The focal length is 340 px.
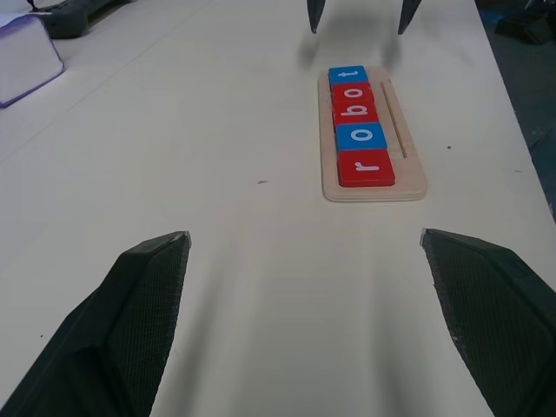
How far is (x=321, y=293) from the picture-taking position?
193mm

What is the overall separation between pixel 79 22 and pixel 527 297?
608 millimetres

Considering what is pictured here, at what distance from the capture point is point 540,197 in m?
0.23

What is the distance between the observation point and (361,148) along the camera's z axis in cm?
25.0

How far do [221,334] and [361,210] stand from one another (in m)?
0.12

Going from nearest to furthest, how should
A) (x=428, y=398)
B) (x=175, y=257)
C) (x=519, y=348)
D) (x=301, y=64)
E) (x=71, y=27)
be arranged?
(x=519, y=348)
(x=175, y=257)
(x=428, y=398)
(x=301, y=64)
(x=71, y=27)

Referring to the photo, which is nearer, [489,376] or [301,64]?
[489,376]

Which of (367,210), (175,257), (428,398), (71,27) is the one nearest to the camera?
(175,257)

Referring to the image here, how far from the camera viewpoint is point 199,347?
177mm

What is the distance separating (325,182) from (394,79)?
0.578 ft

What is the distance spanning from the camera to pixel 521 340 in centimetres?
6.4

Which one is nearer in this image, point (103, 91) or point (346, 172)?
point (346, 172)

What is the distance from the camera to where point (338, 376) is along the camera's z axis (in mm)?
162

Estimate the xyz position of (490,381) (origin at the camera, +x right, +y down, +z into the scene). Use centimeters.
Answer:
(4.6, 3.7, 7.2)

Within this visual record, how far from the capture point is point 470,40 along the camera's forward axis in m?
0.40

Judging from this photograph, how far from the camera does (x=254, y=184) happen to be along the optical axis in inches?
10.23

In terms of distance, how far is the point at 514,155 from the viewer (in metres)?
0.26

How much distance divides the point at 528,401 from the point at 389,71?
0.36 metres

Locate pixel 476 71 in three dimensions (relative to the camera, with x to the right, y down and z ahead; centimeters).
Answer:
(20.6, -14.3, 34.8)

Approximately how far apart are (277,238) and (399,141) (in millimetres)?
129

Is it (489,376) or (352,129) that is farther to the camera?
(352,129)

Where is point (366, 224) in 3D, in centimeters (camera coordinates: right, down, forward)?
(5.9, 0.9, 22.5)
